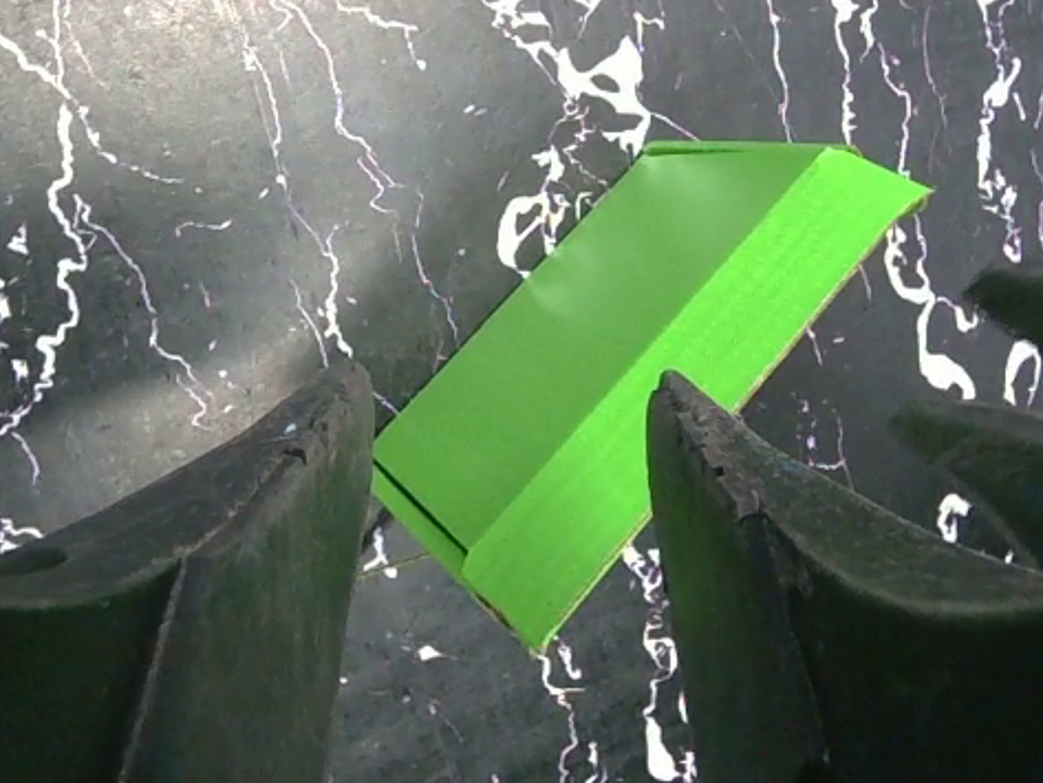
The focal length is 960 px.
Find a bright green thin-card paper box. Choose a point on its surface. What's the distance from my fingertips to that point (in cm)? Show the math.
Where the fingertips would meet: pixel (505, 378), depth ≈ 14.9 cm
Bright green thin-card paper box: pixel (691, 279), depth ≈ 20.5 cm
Forward = object depth − fingertip depth = 20.5 − 14.9 = 5.6 cm
Right of the fingertips ≈ 3.9 cm
Down from the fingertips ≈ -1.5 cm
Distance = √(forward² + right² + down²) = √(5.6² + 3.9² + (-1.5)²) = 7.0 cm
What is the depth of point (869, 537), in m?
0.079
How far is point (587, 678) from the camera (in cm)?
29.8
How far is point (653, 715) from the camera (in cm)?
31.1
